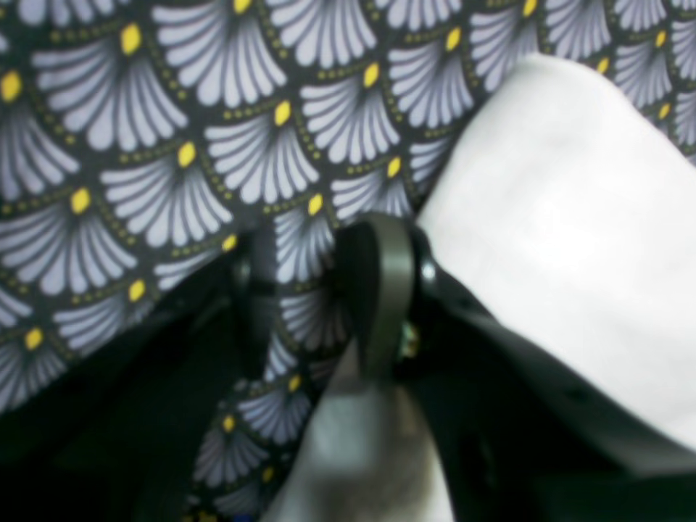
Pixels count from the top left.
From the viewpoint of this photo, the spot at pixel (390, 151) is 12.6 cm away.
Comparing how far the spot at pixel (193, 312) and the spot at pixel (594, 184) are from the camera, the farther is the spot at pixel (594, 184).
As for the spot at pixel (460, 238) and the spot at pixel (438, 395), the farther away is the spot at pixel (460, 238).
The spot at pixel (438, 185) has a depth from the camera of 12.6 cm.
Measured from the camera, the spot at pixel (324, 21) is 10.6 cm away.
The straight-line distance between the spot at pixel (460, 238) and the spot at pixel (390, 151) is 3.5 cm.
